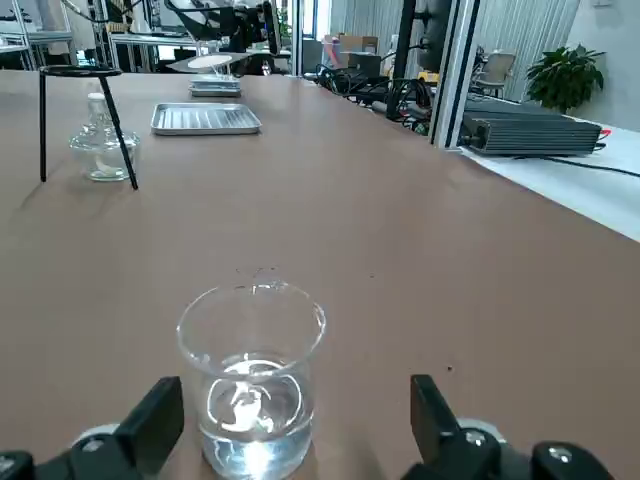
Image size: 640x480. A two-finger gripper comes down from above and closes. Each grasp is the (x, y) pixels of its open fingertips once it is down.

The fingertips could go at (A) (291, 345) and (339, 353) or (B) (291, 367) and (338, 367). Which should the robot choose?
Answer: A

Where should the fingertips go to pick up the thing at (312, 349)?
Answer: [[278, 329], [360, 339]]

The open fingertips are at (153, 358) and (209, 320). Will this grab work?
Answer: No

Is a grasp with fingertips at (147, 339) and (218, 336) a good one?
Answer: Yes

